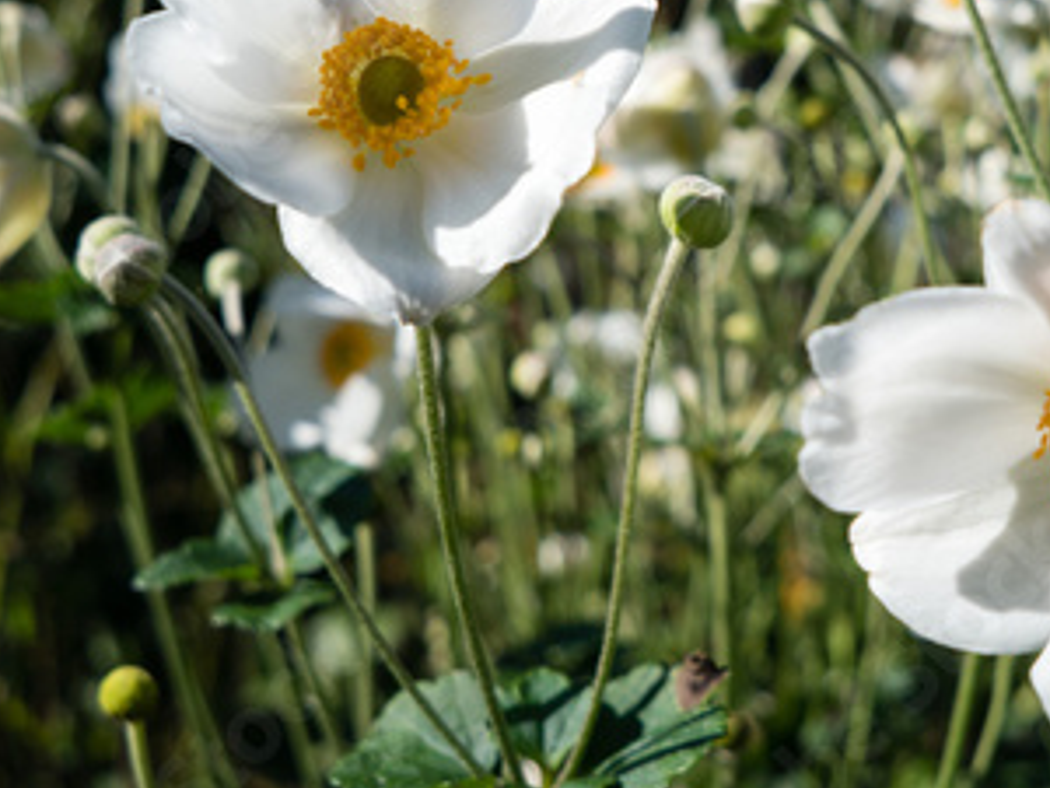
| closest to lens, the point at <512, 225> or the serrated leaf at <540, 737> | The point at <512, 225> |
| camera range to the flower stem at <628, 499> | 27.2 centimetres |
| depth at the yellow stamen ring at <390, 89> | 28.0 centimetres |
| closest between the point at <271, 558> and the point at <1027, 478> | The point at <1027, 478> |
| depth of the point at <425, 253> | 26.8 centimetres |
